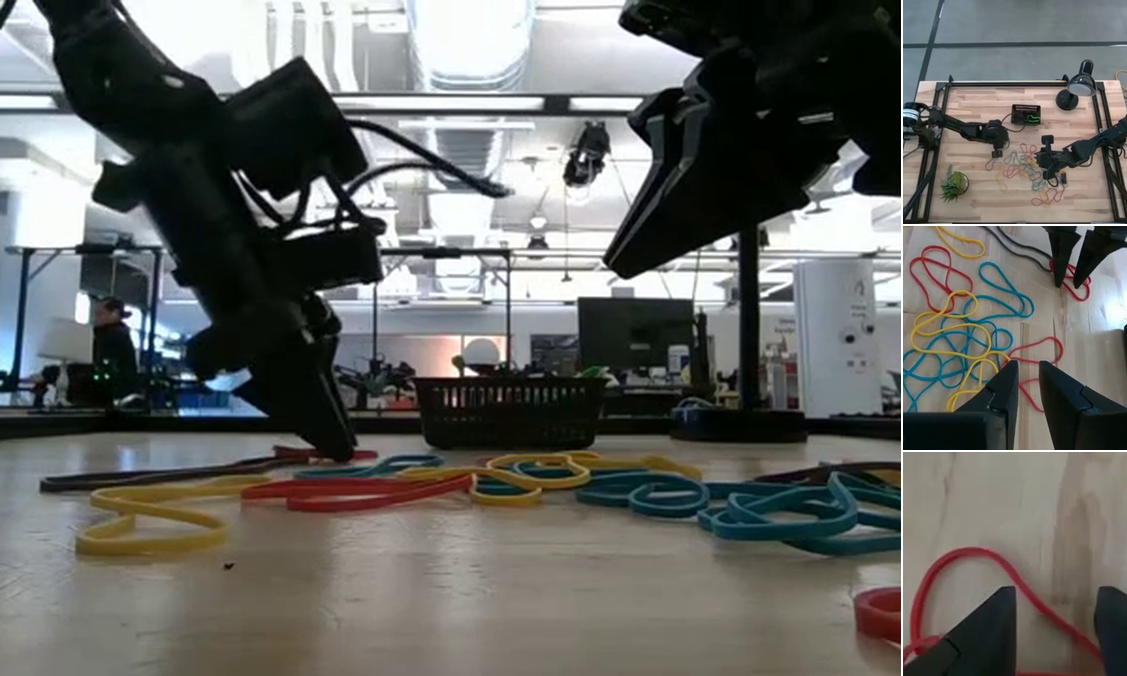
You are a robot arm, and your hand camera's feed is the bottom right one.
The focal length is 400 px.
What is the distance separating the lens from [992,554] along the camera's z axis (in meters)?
0.123

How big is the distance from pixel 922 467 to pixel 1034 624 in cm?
6.3

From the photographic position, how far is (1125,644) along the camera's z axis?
86 mm

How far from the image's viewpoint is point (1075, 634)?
11.8 cm

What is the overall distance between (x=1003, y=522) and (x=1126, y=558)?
3.9 centimetres

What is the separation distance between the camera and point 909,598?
0.126 meters

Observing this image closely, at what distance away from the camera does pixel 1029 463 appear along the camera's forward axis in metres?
0.128

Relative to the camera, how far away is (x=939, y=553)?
127mm

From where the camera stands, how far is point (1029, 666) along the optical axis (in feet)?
0.384

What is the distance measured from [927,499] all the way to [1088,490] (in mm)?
52

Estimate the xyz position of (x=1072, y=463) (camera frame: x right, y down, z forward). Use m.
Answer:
(0.018, -0.032, 0.125)

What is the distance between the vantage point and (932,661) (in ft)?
0.218

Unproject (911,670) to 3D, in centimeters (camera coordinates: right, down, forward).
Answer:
(-1.6, 1.6, 6.4)

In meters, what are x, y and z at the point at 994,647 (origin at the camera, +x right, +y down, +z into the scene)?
(-0.004, 0.014, 0.071)

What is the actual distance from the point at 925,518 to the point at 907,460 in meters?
0.021

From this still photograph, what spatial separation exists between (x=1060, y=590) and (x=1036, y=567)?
0.010 meters

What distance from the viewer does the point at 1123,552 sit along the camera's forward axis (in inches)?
4.64
